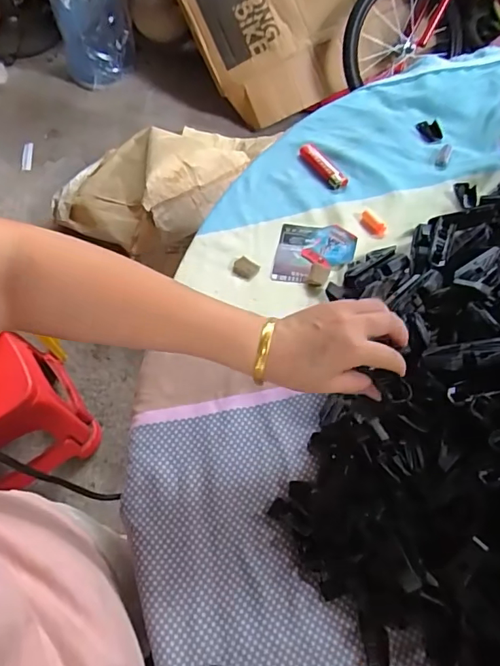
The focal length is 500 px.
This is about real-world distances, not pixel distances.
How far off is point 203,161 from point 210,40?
82.4 centimetres

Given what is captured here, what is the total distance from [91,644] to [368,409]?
298 millimetres

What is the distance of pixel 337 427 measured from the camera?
0.468 meters

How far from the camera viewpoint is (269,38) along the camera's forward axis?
1927 millimetres

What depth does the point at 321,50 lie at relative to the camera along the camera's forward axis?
74.37 inches

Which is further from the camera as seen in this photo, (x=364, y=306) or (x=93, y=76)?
(x=93, y=76)

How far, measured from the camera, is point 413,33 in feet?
6.358

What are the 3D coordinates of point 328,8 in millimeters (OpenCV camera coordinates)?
(348, -1433, 2190)

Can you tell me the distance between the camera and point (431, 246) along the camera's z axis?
55.3 cm

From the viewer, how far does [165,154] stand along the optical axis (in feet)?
4.574

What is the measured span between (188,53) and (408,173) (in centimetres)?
204.6

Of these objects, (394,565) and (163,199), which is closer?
(394,565)

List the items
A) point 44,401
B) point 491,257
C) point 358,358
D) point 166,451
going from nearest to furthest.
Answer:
point 358,358
point 166,451
point 491,257
point 44,401

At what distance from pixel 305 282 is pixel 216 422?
0.604ft

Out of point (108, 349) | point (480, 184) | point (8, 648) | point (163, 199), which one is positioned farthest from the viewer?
point (108, 349)

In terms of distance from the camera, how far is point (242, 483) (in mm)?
452

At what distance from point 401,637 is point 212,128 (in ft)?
6.574

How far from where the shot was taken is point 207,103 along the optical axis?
92.05 inches

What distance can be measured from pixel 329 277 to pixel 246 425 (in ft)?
0.619

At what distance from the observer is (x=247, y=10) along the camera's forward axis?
1.893m

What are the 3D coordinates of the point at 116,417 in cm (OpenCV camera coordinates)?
(-36.3, 23.1, 135.2)

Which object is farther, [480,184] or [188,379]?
[480,184]

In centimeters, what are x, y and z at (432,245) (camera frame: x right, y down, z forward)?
(20.3, -9.8, 55.2)
